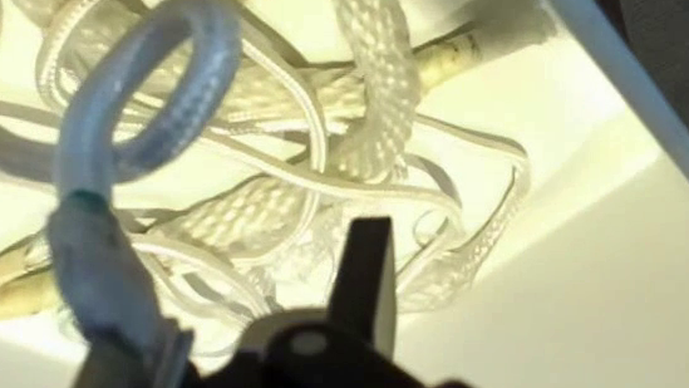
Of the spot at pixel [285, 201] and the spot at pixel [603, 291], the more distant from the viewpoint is the spot at pixel [603, 291].
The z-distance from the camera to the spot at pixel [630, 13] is 133.2 centimetres.
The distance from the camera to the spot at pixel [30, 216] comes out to 34.7 centimetres.
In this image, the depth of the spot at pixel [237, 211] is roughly 35.8 centimetres.
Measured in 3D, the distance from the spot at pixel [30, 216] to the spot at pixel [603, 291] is 23.8 centimetres.
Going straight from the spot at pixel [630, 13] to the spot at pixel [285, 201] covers 110.9 centimetres.
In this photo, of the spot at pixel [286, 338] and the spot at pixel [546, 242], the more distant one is the spot at pixel [546, 242].
